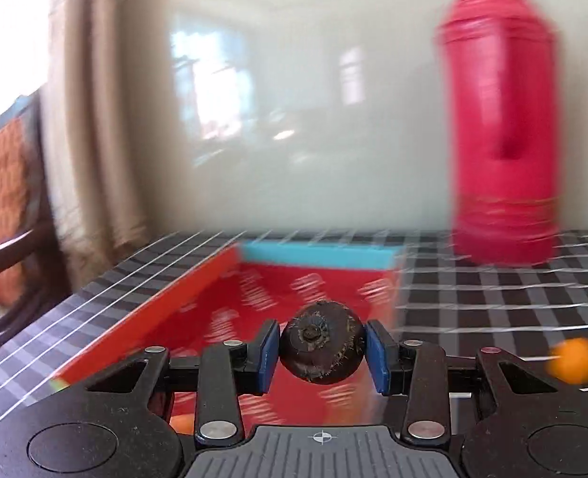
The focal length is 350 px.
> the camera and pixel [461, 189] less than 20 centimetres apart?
nope
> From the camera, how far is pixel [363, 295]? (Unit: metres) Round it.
0.32
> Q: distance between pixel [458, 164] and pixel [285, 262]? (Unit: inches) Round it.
9
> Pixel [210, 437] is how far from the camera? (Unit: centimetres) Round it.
6
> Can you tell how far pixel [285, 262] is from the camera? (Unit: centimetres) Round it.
35
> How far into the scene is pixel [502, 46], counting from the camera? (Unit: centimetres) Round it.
27
